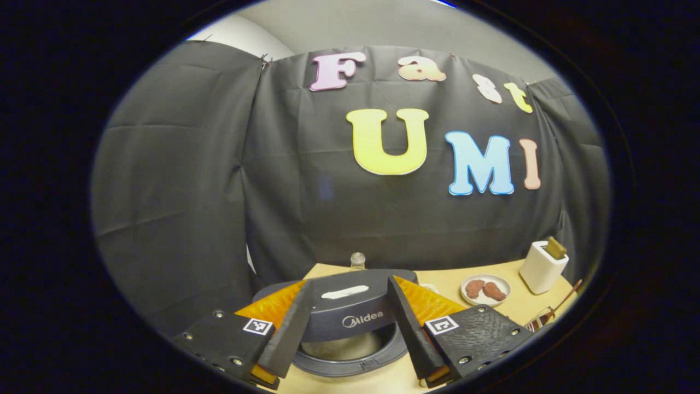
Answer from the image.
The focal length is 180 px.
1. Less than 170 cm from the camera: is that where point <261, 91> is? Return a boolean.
true
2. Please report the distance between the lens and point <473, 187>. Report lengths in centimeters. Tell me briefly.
The range from the camera to point <473, 187> is 65.4 cm.
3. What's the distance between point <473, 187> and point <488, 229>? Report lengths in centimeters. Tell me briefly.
The estimated distance from point <488, 229> to point <473, 187> is 26.2 cm.
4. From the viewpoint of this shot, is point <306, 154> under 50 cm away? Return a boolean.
false
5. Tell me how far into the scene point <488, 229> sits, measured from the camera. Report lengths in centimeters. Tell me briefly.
The camera's distance to point <488, 229> comes out to 65.1 cm.
